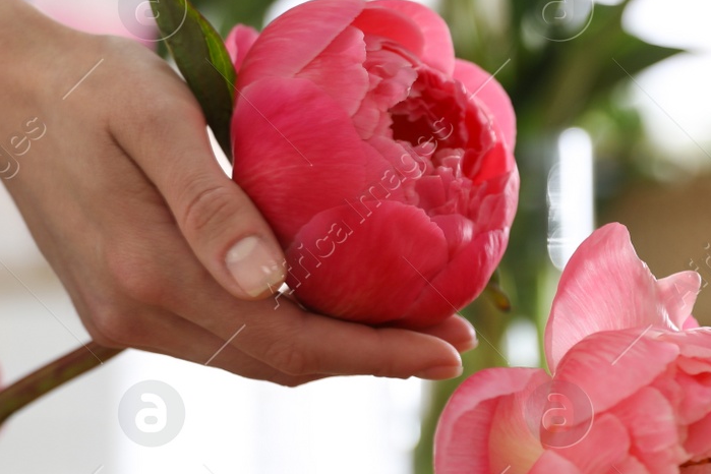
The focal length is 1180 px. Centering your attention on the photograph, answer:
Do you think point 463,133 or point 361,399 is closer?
point 463,133

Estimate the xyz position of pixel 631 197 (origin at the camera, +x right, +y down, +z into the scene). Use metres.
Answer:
(0.24, -0.03, 1.04)

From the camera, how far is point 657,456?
0.27 m

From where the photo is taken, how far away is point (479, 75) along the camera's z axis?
1.08ft

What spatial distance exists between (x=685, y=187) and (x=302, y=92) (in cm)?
80

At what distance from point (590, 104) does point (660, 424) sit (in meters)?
0.36

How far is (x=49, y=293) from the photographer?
2.11 metres

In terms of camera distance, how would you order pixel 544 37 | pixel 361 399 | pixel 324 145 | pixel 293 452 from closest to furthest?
pixel 324 145 → pixel 544 37 → pixel 361 399 → pixel 293 452

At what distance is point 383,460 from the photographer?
835mm

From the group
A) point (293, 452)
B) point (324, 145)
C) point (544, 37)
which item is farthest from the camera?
point (293, 452)

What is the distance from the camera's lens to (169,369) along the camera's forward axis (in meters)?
2.13

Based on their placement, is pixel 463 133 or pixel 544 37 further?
pixel 544 37

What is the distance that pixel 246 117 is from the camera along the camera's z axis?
29 cm

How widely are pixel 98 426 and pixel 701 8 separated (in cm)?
141

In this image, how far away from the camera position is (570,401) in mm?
281

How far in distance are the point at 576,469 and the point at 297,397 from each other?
1.69 metres

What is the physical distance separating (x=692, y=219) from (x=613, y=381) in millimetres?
766

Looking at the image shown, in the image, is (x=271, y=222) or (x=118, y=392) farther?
(x=118, y=392)

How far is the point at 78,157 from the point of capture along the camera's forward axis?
0.29 metres

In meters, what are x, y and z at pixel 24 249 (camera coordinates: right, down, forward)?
(-0.57, 0.02, 2.03)

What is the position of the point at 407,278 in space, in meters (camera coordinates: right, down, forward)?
(0.01, 0.01, 0.29)

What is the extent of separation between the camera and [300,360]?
295 millimetres

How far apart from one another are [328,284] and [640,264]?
3.1 inches
